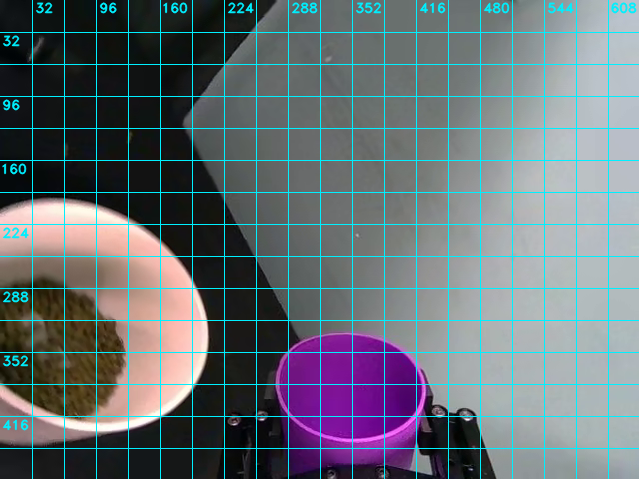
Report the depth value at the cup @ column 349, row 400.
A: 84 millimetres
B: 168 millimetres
B

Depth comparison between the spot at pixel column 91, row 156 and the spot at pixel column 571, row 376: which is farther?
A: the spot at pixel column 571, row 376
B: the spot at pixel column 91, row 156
A

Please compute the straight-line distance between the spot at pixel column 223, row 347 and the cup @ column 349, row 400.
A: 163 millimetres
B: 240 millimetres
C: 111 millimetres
B

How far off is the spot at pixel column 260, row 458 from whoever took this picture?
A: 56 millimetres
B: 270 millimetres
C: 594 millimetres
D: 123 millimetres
D

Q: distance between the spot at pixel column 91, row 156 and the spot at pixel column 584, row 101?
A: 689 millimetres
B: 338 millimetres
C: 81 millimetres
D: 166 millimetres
A

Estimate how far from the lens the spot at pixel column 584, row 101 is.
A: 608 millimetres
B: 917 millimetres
A

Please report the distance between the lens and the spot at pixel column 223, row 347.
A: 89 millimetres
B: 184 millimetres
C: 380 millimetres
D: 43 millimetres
C

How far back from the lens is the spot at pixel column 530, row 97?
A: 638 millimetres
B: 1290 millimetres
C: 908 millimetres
A

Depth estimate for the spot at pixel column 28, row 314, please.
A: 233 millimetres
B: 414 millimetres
A

